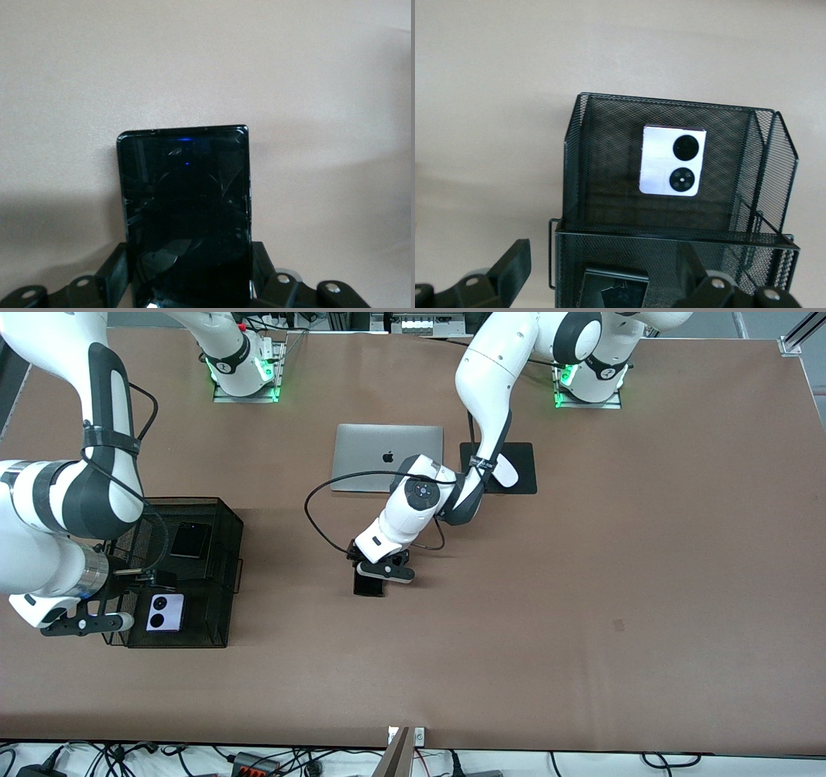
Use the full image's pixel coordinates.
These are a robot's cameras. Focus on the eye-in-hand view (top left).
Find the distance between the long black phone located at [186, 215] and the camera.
13.4 cm.
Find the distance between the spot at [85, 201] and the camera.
15.5 cm.
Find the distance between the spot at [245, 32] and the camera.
20.8 cm.
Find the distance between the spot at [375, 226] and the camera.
24.6 cm.
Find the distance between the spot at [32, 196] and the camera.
14.5 cm.
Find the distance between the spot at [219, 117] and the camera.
19.3 cm.
